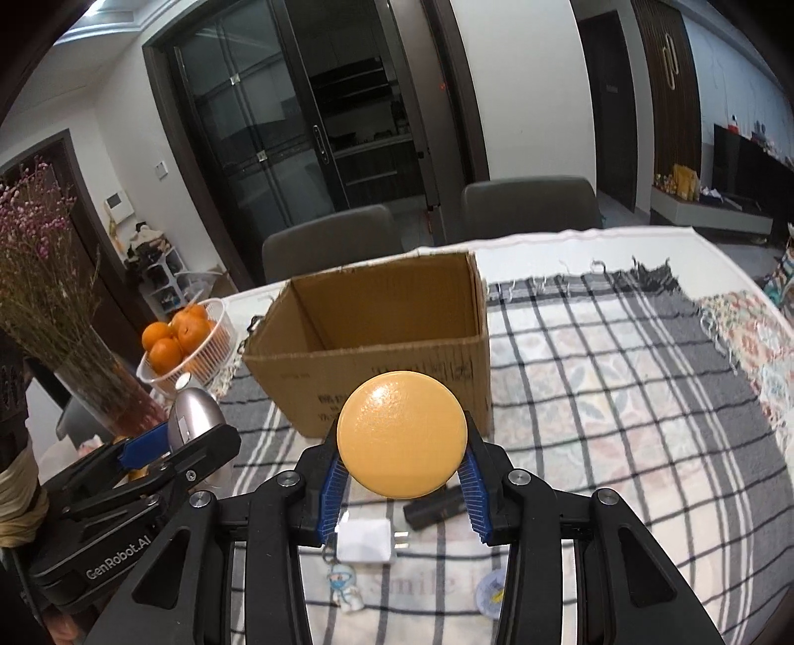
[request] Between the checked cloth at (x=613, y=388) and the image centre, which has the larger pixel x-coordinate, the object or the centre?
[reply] the object
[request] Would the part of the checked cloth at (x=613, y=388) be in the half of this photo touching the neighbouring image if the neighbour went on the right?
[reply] yes
